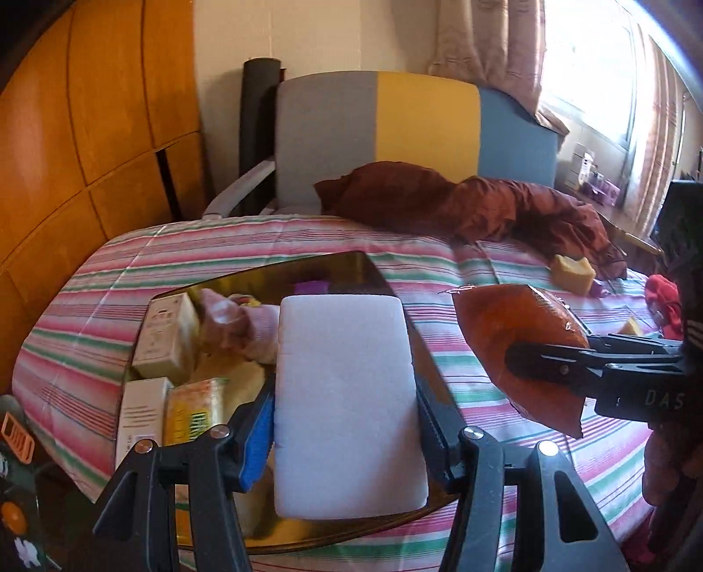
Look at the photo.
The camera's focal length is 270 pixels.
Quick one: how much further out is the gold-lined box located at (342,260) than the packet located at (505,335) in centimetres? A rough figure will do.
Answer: About 19 cm
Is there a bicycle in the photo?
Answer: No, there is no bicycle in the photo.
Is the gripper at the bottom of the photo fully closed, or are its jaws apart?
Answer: Its jaws are apart.
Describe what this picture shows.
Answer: A gripper holds a white block above a tray of small boxes and packets on a striped cloth, while another gripper at the right holds an orange packet.
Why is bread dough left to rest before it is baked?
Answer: So that it can rise.
